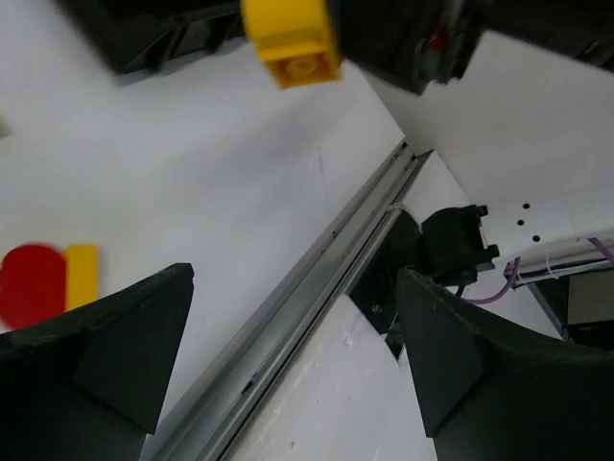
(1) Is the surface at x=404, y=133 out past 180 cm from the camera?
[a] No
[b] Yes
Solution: [a] No
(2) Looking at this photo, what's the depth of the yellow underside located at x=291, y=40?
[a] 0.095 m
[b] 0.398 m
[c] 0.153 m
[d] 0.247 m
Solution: [c] 0.153 m
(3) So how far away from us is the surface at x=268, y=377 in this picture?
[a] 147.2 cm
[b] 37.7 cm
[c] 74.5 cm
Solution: [b] 37.7 cm
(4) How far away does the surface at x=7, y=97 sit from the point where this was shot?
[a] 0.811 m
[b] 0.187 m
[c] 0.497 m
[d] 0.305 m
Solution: [d] 0.305 m
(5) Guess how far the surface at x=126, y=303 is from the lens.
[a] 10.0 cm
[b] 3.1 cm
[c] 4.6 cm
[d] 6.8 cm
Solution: [a] 10.0 cm
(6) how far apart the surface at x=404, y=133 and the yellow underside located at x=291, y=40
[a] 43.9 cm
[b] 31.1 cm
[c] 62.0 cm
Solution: [c] 62.0 cm
